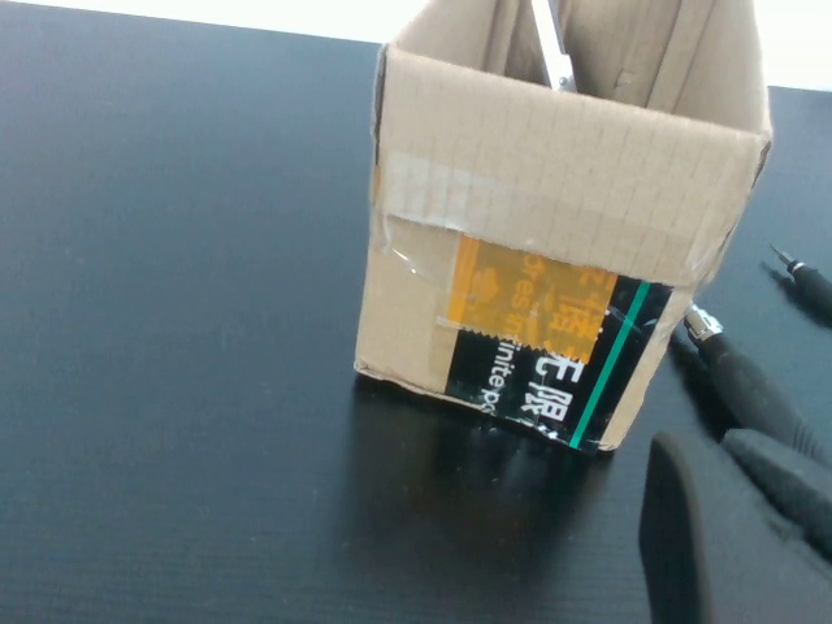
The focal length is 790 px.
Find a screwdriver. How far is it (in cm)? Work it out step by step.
Location: (761, 408)
Edges: (732, 411), (769, 378)
Size in pixels = √((769 - 732)² + (411 - 378)²) = 50 px
Physical size ≈ 1.8 cm
Depth = focal length × physical size / size in pixels = 790 × 1.8 / 50 = 28.4 cm
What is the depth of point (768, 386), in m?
0.301
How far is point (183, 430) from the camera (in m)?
0.274
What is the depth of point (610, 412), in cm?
27.5
